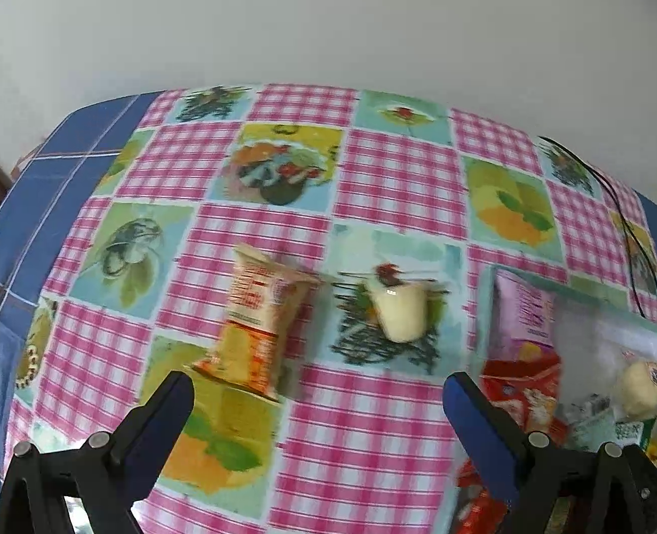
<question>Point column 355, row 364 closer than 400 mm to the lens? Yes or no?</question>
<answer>yes</answer>
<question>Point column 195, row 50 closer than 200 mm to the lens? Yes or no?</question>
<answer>no</answer>
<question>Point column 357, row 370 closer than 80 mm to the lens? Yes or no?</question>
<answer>no</answer>
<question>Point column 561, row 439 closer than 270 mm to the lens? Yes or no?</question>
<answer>yes</answer>
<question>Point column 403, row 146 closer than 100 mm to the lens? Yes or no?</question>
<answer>no</answer>
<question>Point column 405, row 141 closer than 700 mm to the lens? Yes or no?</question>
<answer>yes</answer>
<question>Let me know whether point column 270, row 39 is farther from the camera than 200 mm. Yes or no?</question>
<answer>yes</answer>
